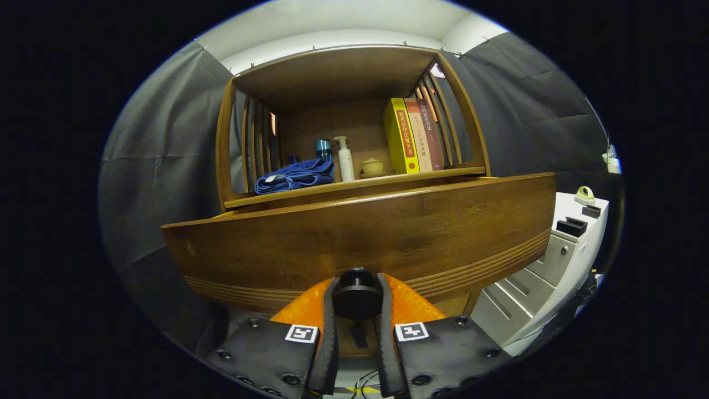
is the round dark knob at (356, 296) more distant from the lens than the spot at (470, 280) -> no
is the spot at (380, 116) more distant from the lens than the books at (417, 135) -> yes
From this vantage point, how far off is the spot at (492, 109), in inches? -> 39.5 in
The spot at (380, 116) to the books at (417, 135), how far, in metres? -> 0.309 m
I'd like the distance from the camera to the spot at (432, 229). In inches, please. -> 5.6 in
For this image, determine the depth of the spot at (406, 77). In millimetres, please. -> 462 mm
